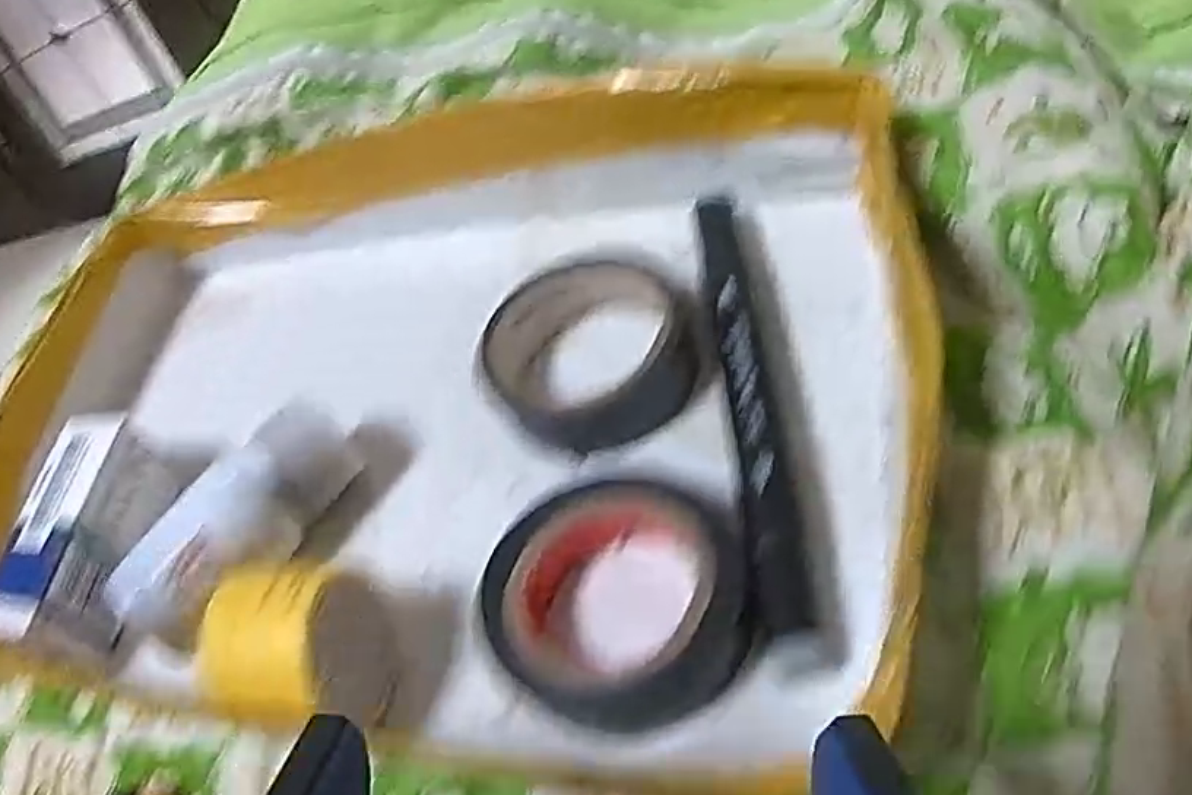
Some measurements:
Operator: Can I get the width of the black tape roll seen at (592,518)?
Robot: 57 mm.
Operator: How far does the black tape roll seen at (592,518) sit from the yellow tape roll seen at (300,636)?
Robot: 72 mm.
